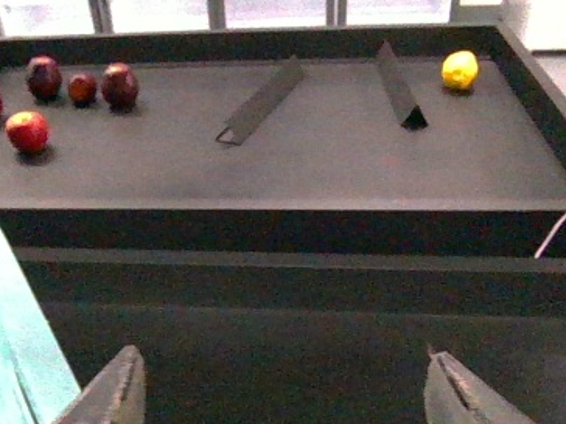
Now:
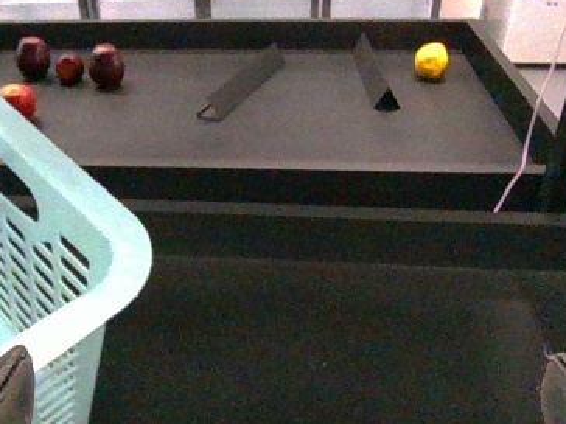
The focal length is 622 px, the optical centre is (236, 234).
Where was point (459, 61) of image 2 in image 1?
[489, 69]
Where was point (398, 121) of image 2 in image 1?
[428, 142]
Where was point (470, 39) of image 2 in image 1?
[499, 45]
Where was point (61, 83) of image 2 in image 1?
[73, 104]
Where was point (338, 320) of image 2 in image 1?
[375, 383]
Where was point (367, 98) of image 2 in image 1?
[393, 115]
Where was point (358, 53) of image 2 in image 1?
[381, 62]
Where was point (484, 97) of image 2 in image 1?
[518, 110]
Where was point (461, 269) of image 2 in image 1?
[504, 318]
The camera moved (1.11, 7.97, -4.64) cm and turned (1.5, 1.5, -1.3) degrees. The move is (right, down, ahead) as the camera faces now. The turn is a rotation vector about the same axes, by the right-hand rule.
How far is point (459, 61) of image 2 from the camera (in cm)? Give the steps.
In image 1: (489, 69)
Lens distortion: small
With the camera's turn undone = (489, 69) rotated by (-1.5, -1.5, 1.3) degrees = (472, 93)
Shift in y = 93 − 61 = 32 px
Pixels from centre = 93 − 234 = -141 px
Depth = (focal length × move down − pixels from centre × move ahead) / shift = (622 × 7.97 − (-141) × (-4.64)) / 32 = (4957.34 − 654.24) / 32 = 4303.1 / 32 = 134.5 cm
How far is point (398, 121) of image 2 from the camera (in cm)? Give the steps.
In image 1: (428, 142)
Lens distortion: small
With the camera's turn undone = (428, 142) rotated by (-1.5, -1.5, 1.3) degrees = (412, 163)
Shift in y = 163 − 121 = 42 px
Pixels from centre = 163 − 234 = -71 px
Depth = (focal length × move down − pixels from centre × move ahead) / shift = (622 × 7.97 − (-71) × (-4.64)) / 42 = (4957.34 − 329.44) / 42 = 4627.9 / 42 = 110.2 cm
